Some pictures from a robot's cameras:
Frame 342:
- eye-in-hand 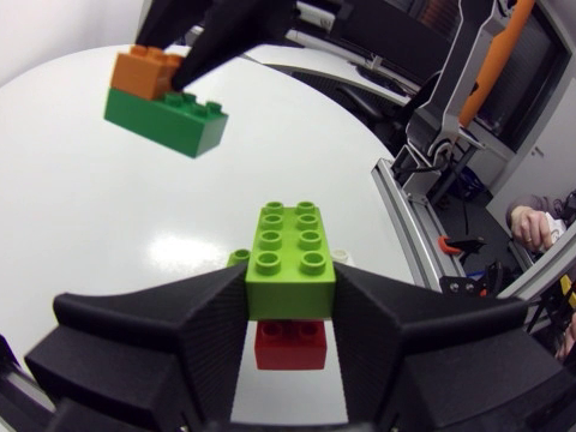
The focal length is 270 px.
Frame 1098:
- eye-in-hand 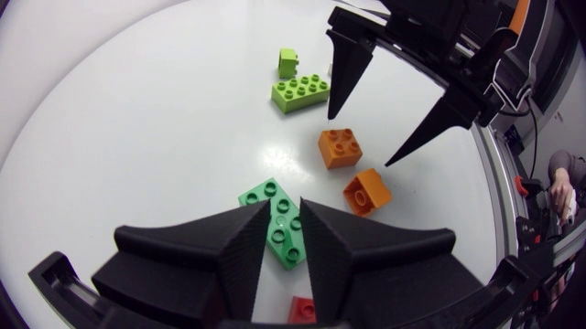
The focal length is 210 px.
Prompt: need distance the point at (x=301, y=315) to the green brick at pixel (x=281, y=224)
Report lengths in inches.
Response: 2.6 inches

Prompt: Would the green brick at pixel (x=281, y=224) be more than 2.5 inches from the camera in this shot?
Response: yes

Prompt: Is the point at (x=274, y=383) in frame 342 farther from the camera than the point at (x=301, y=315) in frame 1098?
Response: yes

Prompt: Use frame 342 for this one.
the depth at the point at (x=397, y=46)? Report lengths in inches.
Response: 58.7 inches

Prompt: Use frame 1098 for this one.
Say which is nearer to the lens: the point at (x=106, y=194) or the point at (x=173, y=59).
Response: the point at (x=106, y=194)

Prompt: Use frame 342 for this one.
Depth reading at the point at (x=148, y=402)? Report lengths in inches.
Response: 1.2 inches

